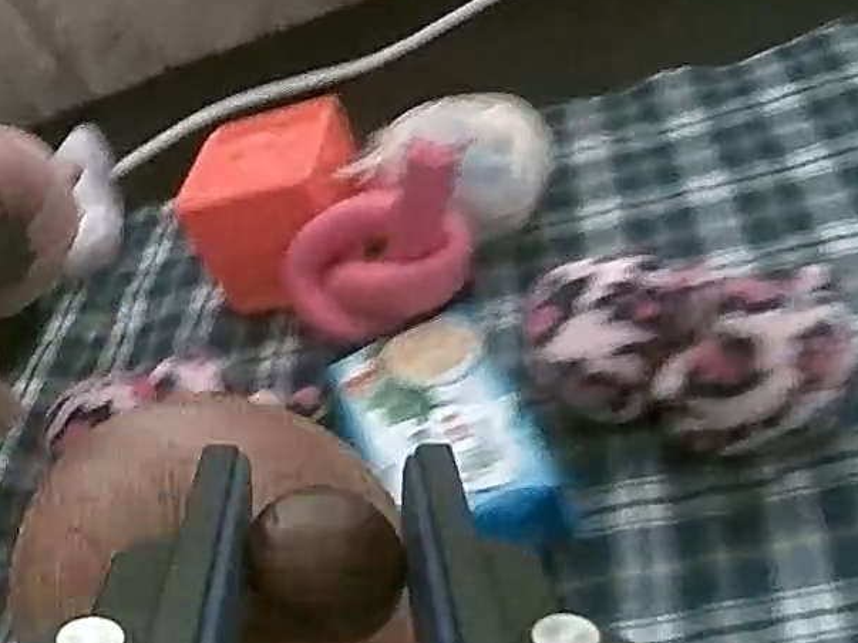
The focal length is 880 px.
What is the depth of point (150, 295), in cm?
35.7
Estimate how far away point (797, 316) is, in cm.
17.2
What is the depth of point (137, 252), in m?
0.389
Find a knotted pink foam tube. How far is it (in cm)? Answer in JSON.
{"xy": [374, 261], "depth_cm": 26.9}
